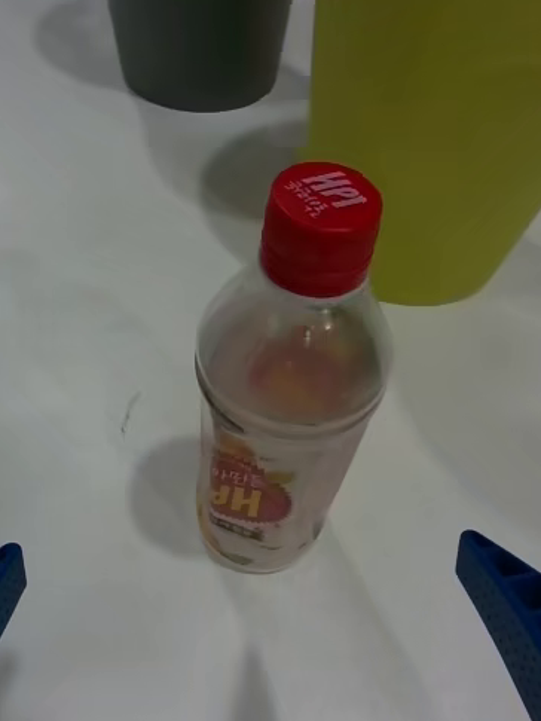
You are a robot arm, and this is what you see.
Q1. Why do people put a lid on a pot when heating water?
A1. A lid keeps heat and steam in, so the water boils sooner.

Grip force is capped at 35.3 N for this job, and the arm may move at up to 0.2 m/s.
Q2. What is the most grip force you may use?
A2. You may use at most 35.3 N of grip force.

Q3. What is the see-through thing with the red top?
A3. It is a clear plastic bottle with a red cap and a printed label.

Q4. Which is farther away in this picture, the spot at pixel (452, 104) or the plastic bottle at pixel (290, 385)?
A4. The spot at pixel (452, 104).

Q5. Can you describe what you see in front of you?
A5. A clear plastic bottle with a red cap stands upright on a white surface. Behind it are a yellow-green container-like object and a dark grey one, both cut off by the top of the view. Blue gripper fingers show at the left and right edges.

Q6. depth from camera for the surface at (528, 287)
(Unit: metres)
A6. 0.449 m.

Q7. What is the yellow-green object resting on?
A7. The white surface.

